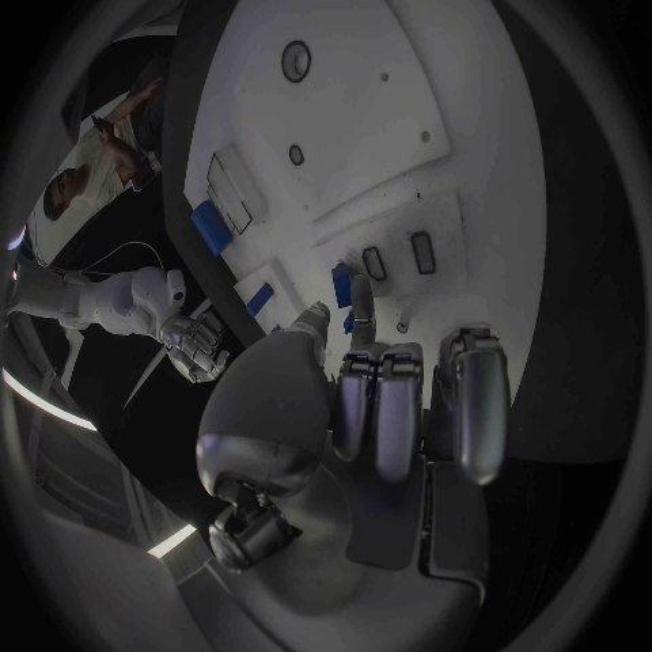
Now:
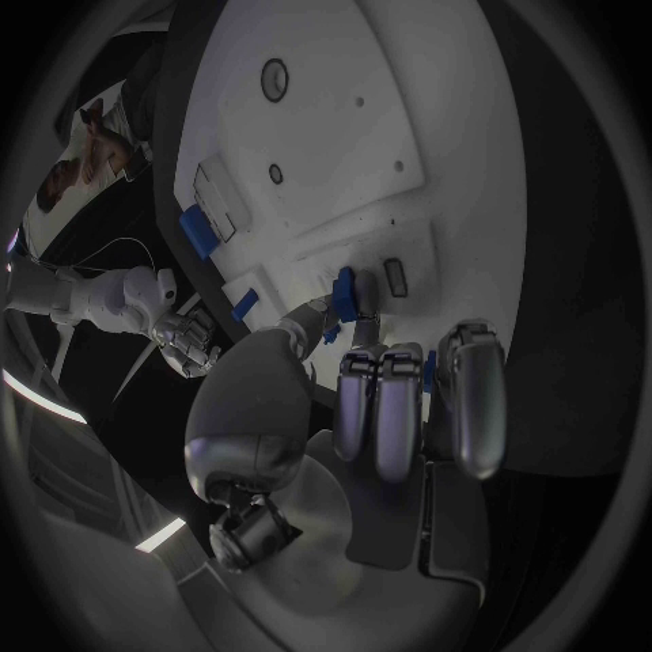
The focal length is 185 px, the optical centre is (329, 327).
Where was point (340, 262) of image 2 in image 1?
[364, 242]
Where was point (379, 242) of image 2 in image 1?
[406, 216]
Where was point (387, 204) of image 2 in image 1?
[413, 176]
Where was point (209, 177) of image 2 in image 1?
[224, 165]
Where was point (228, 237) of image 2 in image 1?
[243, 228]
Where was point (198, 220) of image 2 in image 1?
[211, 216]
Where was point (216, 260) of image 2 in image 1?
[228, 258]
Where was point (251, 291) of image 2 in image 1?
[266, 285]
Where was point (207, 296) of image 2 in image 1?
[216, 300]
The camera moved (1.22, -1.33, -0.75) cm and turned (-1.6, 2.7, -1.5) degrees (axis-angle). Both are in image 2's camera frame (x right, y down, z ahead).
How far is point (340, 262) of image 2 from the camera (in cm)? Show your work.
In image 1: (364, 242)
Lens distortion: too large to triangulate
Estimated depth ≈ 13.2 cm
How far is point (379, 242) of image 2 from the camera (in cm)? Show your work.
In image 1: (406, 216)
Lens distortion: too large to triangulate
Estimated depth ≈ 10.5 cm
